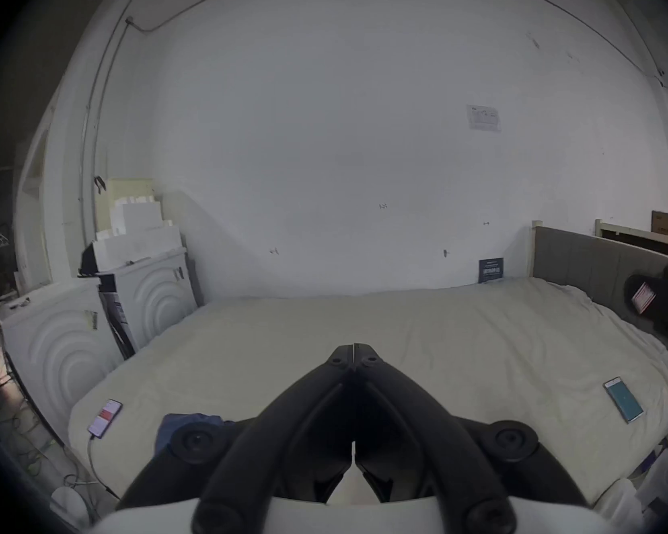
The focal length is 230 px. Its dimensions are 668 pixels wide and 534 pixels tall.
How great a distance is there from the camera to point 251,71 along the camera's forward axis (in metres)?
1.04

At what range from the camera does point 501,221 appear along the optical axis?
42.93 inches

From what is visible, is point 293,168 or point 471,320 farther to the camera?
point 293,168

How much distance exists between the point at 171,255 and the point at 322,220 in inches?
36.69

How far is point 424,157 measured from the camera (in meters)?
1.07

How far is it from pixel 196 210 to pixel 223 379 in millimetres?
1161

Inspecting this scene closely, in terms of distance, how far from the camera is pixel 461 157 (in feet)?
3.41

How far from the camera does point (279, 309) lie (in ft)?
3.65

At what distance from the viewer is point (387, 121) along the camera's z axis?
1047mm

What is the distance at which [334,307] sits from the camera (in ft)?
3.58

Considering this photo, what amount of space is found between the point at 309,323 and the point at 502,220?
1212 millimetres

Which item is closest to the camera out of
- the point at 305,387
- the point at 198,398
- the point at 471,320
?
the point at 305,387

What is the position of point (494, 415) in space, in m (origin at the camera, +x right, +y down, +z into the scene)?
(0.352, 0.347, 0.363)

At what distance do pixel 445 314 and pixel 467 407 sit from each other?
0.50 m

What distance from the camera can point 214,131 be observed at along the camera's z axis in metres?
1.18

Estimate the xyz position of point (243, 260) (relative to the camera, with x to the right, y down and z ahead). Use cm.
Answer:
(-56.6, -3.5, 135.9)

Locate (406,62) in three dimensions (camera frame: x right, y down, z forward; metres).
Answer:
(0.403, -1.191, 0.924)

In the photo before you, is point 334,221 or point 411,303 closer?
point 411,303

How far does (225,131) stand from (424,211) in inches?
51.21

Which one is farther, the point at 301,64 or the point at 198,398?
the point at 301,64

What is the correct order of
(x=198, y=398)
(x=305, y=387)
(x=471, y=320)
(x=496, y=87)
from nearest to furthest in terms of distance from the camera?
(x=305, y=387) → (x=198, y=398) → (x=471, y=320) → (x=496, y=87)

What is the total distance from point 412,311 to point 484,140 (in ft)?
3.49

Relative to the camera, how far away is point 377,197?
116.5 centimetres
